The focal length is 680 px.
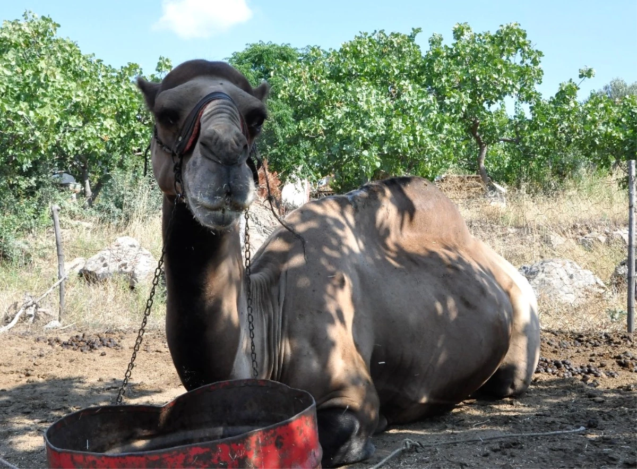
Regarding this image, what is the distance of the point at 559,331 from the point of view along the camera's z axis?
7.67 metres

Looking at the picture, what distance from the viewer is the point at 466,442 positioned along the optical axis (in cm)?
410

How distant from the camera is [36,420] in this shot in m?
4.98

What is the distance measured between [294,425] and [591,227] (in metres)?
13.4

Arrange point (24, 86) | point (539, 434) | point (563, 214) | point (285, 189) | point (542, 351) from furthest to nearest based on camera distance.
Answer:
1. point (285, 189)
2. point (563, 214)
3. point (24, 86)
4. point (542, 351)
5. point (539, 434)

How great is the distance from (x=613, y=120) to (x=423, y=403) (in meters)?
18.0

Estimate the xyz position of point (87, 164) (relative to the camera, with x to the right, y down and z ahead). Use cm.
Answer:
(-564, -170, 1672)

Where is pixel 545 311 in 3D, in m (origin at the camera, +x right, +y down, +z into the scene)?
(2.95, 1.00, 8.86)

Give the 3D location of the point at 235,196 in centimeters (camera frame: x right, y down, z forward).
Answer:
(-33, -15, 272)

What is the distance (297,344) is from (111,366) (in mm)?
3497

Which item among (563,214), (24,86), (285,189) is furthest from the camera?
(285,189)

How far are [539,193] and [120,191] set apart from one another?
11818 millimetres

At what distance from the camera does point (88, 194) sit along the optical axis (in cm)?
1648

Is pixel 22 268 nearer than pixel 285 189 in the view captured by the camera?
Yes

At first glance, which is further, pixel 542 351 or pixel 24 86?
pixel 24 86

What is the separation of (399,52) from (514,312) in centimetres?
2248

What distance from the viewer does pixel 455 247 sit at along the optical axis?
17.1 ft

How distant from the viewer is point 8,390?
5844mm

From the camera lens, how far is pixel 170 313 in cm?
331

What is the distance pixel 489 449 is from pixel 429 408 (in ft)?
2.27

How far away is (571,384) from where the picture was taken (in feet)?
18.6

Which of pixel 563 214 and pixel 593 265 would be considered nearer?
pixel 593 265

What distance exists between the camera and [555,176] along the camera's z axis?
2195 centimetres
